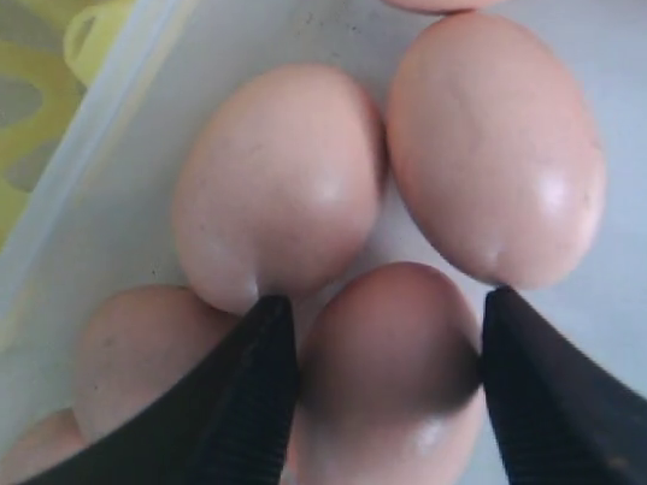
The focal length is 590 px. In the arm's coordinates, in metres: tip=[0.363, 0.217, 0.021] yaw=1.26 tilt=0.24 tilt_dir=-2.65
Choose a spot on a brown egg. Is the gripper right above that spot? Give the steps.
Brown egg: at (495, 153)
Where the gripper would land: (387, 338)
Offset right in the image ~ 0.019 m
Offset up in the image ~ 0.040 m
Image right, in the arm's axes = (cos(yaw), sin(yaw)) = (cos(1.26), sin(1.26)) = (0.306, 0.952)
Image up, in the arm's axes = (-sin(yaw), cos(yaw)) = (-0.952, 0.306)
Move = offset right * image right + offset up * image up = 0.019 * (0.306, 0.952) + 0.040 * (-0.952, 0.306) = (-0.032, 0.030) m
Goal = tip + move = (0.363, 0.217) + (-0.032, 0.030) = (0.331, 0.247) m
Distance to move = sqrt((-0.032)**2 + 0.030**2) = 0.044 m
Lined up (within 0.02 m)? 0.044 >= 0.02, so no
